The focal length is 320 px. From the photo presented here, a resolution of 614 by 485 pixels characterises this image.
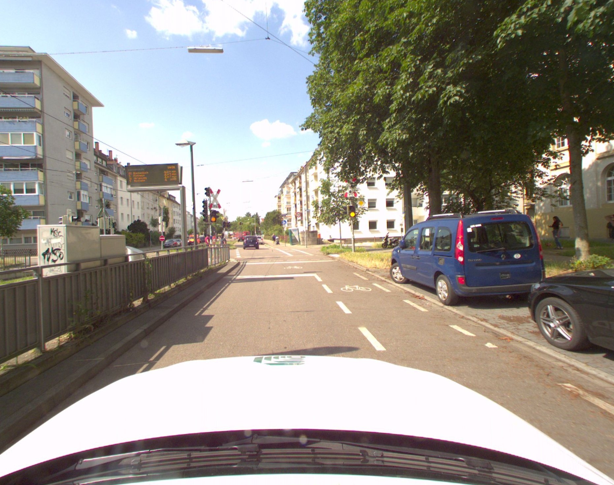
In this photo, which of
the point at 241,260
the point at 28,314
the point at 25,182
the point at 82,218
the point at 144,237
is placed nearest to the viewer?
the point at 28,314

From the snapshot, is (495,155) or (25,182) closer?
(495,155)

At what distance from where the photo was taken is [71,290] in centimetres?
386

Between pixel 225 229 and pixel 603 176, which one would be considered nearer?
pixel 603 176

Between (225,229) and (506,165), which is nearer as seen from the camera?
(506,165)

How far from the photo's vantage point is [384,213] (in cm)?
4275

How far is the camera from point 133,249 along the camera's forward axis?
621cm

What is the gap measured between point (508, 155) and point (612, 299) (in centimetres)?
1593

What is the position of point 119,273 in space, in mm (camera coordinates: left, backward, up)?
(2982, -4801, -480)

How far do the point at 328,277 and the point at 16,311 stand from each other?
8.74 meters

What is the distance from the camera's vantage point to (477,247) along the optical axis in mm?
7054

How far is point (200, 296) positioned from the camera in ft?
25.3

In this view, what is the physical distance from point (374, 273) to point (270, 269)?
438 cm

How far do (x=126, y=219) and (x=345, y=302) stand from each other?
66258mm

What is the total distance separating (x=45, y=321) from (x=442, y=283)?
6.75 meters

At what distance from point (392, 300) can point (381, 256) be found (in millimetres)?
9273

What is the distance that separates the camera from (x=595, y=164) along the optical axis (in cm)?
2172

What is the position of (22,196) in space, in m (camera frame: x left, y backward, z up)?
(31.64, -32.35, 5.08)

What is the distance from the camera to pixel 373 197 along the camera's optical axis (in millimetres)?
42399

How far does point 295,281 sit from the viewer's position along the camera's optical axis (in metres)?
10.1

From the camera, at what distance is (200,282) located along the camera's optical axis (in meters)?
9.26

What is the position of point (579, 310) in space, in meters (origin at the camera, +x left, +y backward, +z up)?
(-3.12, -4.06, -0.77)

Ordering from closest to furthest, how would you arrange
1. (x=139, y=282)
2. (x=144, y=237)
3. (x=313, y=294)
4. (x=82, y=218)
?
(x=139, y=282) < (x=313, y=294) < (x=82, y=218) < (x=144, y=237)
